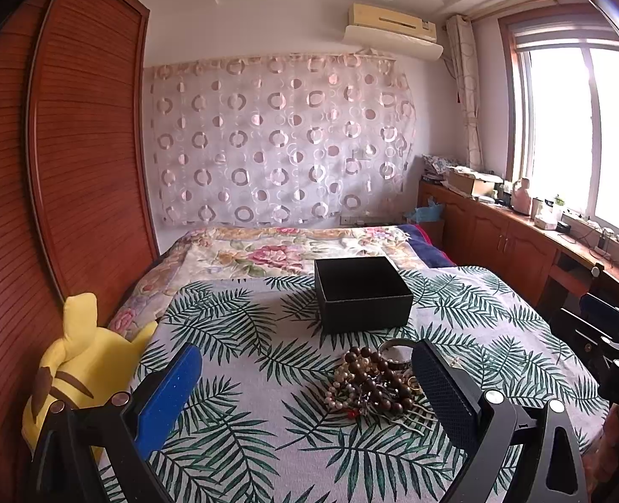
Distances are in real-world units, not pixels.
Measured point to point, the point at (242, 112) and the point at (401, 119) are 136 cm apart.
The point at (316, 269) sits 43 cm from the camera.
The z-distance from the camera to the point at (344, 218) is 234 cm.
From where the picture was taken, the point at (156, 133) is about 180 cm away.
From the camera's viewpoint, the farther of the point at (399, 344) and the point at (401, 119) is the point at (401, 119).
